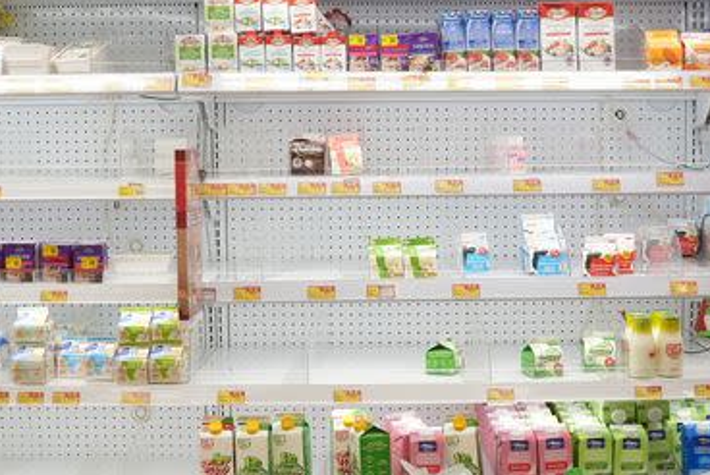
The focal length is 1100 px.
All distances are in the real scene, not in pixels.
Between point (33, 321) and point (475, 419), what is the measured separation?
1554 mm

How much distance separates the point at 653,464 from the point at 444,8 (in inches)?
71.2

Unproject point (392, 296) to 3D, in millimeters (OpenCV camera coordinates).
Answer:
(122, 190, 3523)

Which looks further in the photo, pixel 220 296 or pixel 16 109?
pixel 16 109

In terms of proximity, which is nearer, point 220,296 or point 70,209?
point 220,296

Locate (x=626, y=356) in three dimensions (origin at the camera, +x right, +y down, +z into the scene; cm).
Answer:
(93, 41, 374)

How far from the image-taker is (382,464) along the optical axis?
338 centimetres

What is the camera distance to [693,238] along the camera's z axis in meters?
3.95

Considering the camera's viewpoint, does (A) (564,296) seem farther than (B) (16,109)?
No

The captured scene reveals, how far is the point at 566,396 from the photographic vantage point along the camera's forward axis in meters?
3.47

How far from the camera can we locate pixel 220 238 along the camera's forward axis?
4.22m

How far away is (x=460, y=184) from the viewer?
3.51 m

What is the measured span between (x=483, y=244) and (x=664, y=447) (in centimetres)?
92

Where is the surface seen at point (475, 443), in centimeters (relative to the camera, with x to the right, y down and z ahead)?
(39, 67, 356)

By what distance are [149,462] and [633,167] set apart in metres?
2.13

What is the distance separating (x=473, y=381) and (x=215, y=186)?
1044 mm

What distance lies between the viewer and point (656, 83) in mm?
3409

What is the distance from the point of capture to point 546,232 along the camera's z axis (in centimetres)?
381

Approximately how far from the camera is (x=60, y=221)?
4.26 m

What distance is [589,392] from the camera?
11.4 feet

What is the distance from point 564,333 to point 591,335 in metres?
0.53
